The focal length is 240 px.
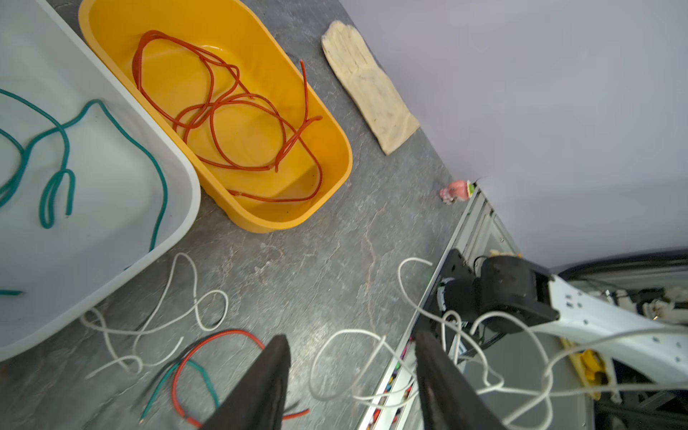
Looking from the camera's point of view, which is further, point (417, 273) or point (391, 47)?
point (391, 47)

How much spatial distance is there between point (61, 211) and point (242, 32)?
24.4 cm

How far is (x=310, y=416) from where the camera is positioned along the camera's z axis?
0.815 ft

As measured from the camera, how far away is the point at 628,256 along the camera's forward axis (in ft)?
1.64

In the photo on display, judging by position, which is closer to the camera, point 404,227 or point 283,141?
point 283,141

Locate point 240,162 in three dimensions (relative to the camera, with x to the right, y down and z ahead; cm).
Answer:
(-12.6, -5.4, 28.1)

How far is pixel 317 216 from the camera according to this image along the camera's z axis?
0.32 meters

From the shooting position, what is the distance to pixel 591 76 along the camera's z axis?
0.40m

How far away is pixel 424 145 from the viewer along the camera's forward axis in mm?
530

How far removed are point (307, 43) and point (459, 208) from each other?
1.396ft

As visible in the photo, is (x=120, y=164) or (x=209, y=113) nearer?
(x=120, y=164)

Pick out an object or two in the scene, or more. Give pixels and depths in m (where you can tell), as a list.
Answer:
- yellow tub [178,25]: 0.260 m
- cables [67,148]
- white tub [93,230]: 0.197 m
- glove [369,88]: 0.456 m

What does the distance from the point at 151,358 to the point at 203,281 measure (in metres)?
0.06

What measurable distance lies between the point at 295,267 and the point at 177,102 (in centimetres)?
21.3

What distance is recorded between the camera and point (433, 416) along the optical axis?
6.6cm

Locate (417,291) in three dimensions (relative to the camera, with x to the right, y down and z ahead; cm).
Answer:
(11.1, 11.9, 38.7)

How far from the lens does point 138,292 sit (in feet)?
0.67

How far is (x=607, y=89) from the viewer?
397 millimetres
